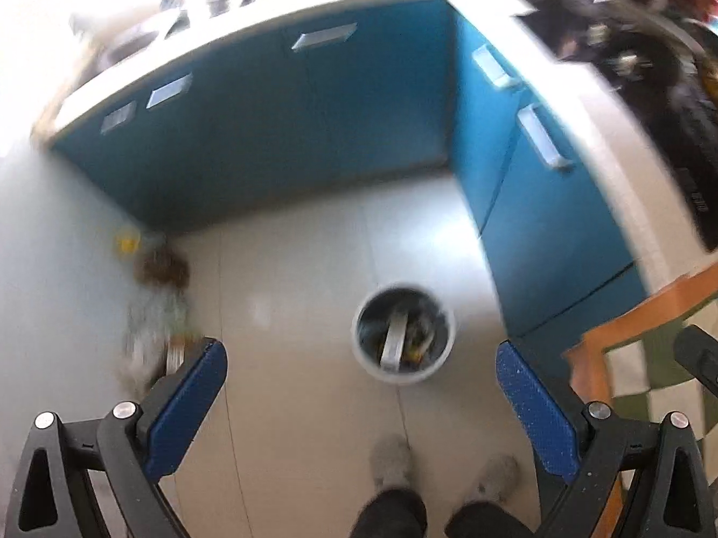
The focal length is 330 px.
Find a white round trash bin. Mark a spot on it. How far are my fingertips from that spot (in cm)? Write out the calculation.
Where the fingertips would meet: pixel (356, 328), depth ≈ 13.1 cm
White round trash bin: pixel (403, 333), depth ≈ 83.1 cm
Ahead = object depth − fingertip depth = 83.1 − 13.1 = 70.0 cm
Right of the fingertips ≈ 12.2 cm
Down from the fingertips ≈ 20.4 cm
Total distance = √(ahead² + right² + down²) = √(70.0² + 12.2² + 20.4²) = 73.9 cm
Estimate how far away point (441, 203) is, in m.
1.162
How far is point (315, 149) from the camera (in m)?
1.013
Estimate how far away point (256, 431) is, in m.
0.914
